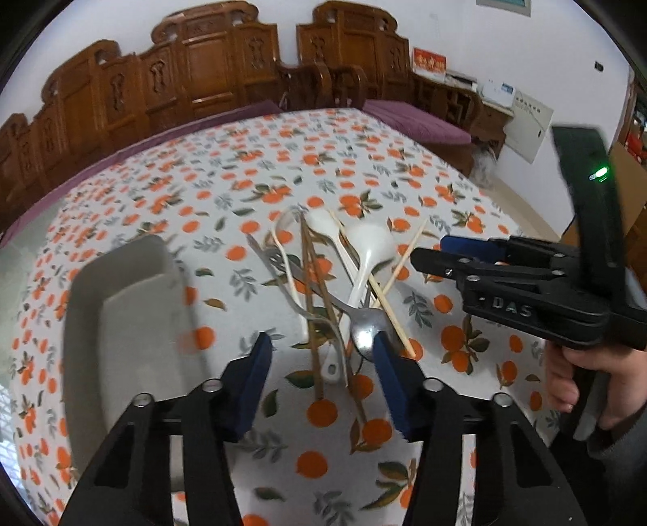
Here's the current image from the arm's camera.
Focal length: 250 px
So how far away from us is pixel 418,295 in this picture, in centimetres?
Approx. 22.6 cm.
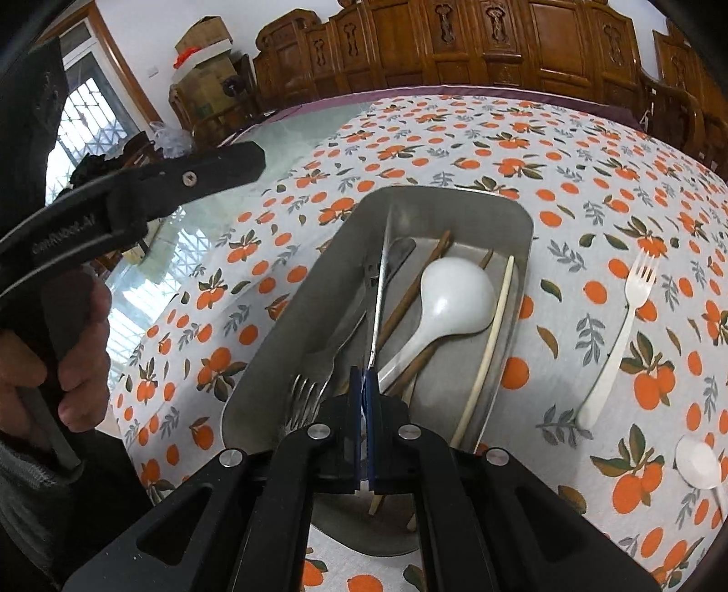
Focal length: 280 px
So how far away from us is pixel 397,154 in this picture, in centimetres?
Approx. 33.7 cm.
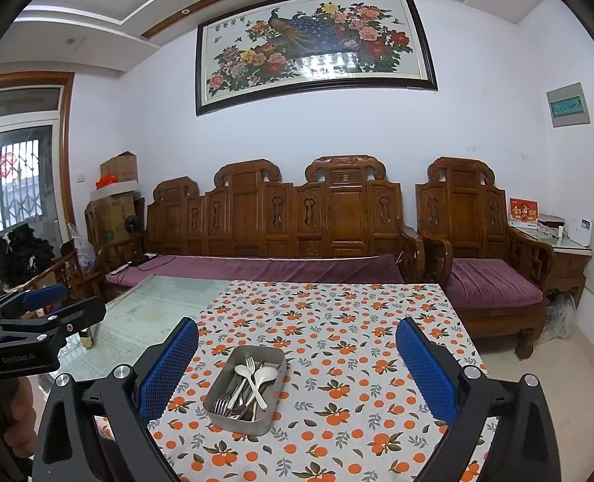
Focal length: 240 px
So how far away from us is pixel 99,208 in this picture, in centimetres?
Approx. 165.7 cm.
